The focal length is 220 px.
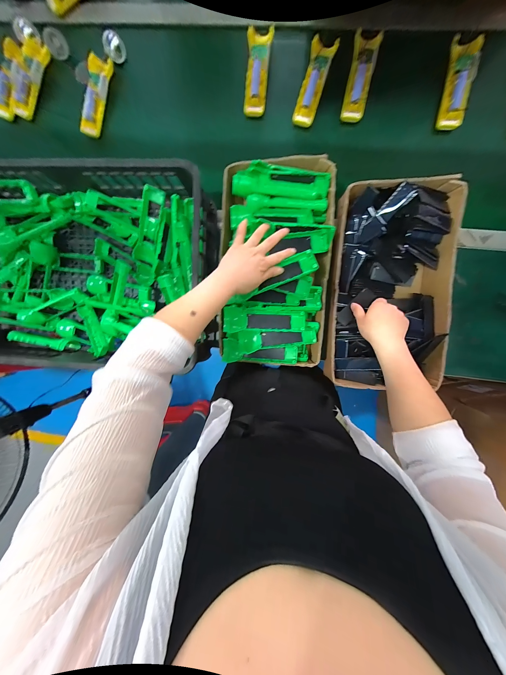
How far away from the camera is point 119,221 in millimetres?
504

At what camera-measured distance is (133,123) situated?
51.9cm

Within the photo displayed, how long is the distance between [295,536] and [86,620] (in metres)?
0.143

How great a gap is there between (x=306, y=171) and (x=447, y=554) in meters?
0.559

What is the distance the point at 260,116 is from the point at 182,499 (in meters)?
0.734

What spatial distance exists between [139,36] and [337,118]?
484 mm

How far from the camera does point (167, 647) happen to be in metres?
0.117

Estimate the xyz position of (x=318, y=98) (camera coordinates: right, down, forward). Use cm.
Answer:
(14.5, -52.7, 47.6)

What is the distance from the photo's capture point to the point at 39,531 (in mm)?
148

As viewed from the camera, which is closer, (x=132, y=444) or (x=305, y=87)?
(x=132, y=444)

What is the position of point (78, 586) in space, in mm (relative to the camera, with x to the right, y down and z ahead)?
(-107, 152, 132)

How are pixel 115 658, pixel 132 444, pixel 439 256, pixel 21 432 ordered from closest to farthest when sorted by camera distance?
pixel 115 658
pixel 132 444
pixel 439 256
pixel 21 432

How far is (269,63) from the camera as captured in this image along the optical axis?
479 millimetres

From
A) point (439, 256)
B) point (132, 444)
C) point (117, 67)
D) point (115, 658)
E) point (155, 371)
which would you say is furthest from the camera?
point (117, 67)

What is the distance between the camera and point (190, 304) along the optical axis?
314 mm

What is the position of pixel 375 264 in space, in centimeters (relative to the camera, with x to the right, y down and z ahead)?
(26.5, -15.7, 46.5)

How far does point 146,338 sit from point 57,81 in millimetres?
746

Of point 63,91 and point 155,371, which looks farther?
point 63,91

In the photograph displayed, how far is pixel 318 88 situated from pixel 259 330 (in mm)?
546

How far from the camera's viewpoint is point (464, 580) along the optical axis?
0.505ft

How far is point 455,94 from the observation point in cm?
45.1

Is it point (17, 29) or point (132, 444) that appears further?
point (17, 29)

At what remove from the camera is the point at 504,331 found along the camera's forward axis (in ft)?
1.751
